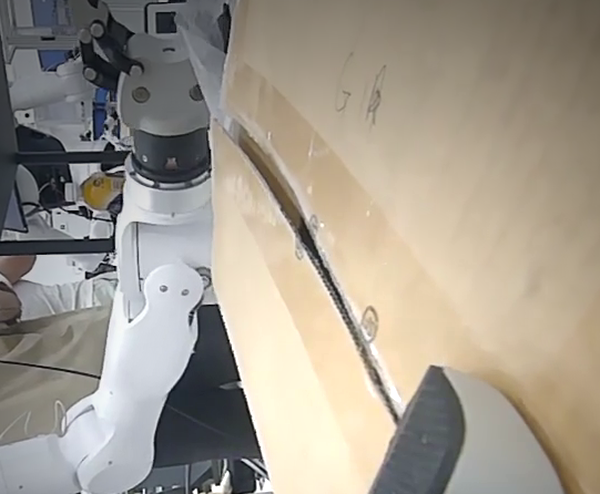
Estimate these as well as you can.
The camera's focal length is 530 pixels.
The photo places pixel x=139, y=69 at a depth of 359 mm.
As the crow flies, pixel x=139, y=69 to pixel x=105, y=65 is 24 mm.
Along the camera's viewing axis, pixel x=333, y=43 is 197 mm out.
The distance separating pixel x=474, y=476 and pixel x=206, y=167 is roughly 365 mm.
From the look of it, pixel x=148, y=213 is 428 mm from the camera.
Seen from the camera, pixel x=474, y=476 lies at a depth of 85 mm.
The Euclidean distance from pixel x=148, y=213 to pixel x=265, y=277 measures 199 mm.
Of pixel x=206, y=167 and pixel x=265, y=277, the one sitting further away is pixel x=206, y=167.
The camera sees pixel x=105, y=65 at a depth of 361 mm.
